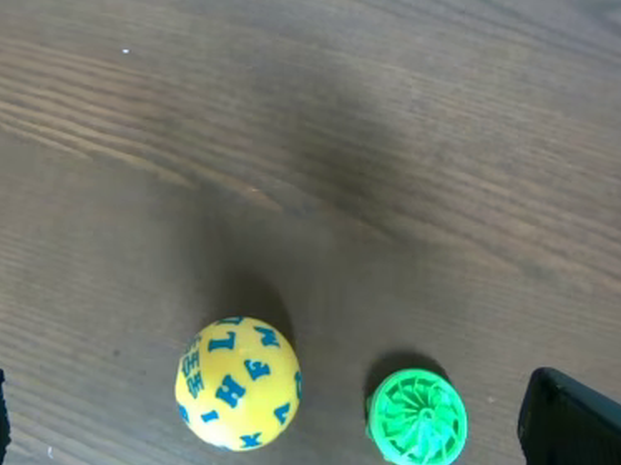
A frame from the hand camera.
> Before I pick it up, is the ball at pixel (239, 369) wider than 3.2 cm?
yep
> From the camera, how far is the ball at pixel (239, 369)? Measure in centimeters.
25.5 cm
